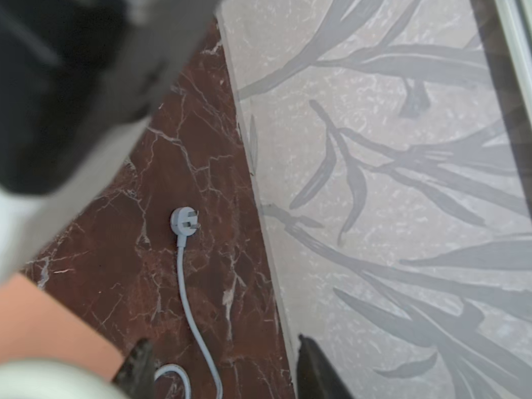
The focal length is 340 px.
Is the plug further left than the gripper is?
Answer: Yes.
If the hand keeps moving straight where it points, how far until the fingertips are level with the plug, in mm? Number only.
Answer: 307
